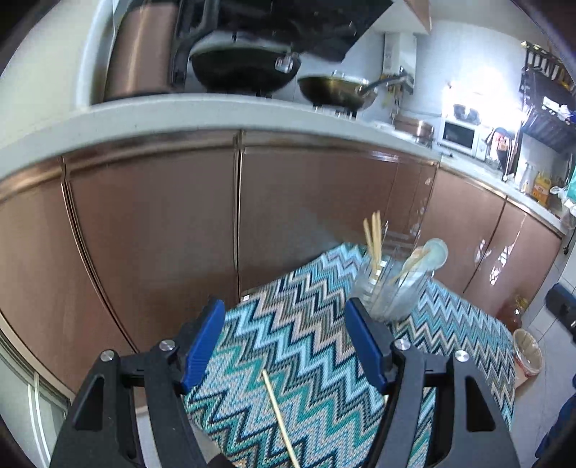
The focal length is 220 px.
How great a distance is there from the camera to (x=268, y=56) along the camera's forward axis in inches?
15.55

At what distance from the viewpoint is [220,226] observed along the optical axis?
0.36 m

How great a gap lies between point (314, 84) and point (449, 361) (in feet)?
2.84

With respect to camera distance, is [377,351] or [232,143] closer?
[377,351]

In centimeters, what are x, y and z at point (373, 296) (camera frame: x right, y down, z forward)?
(15.7, 9.6, 36.0)

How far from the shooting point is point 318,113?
35.9 centimetres

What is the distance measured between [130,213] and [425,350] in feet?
1.79

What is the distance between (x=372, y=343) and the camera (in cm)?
8.1

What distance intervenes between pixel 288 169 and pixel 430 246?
0.29 m

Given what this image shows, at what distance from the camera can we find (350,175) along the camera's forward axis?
1.682 feet

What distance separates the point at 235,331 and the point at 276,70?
0.60m

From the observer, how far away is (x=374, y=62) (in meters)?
1.06

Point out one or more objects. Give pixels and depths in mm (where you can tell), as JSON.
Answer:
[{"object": "zigzag-patterned cloth", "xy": [306, 346], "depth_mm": 332}, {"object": "white counter", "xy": [202, 115], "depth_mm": 246}, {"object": "clear holder", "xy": [391, 288]}]

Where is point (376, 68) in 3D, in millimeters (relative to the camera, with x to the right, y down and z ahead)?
(650, -1225, 1104)

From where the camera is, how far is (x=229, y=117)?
0.886 feet

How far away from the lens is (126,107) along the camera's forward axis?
17.6 centimetres

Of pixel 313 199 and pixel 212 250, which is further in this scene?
pixel 313 199
